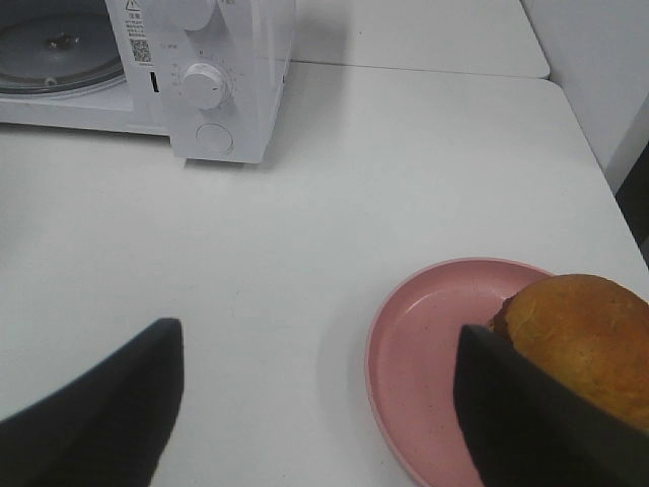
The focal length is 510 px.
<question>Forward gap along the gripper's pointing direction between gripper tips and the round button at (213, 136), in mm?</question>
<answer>That'd be 401 millimetres.</answer>
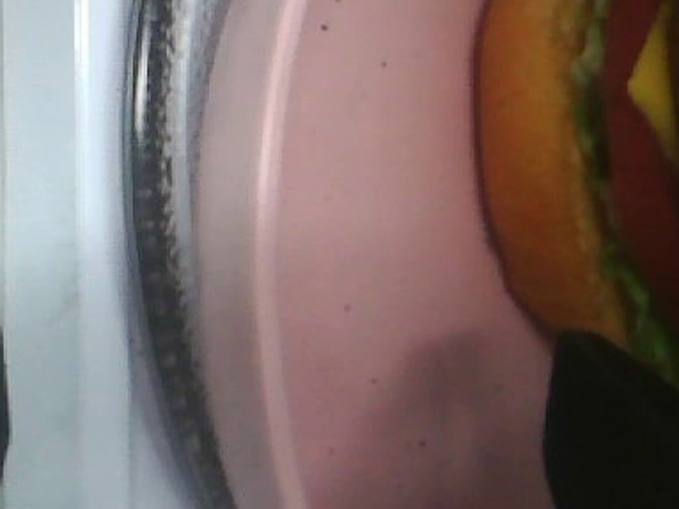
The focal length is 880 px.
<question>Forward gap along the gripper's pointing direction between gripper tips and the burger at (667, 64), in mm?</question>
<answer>That'd be 38 millimetres.</answer>
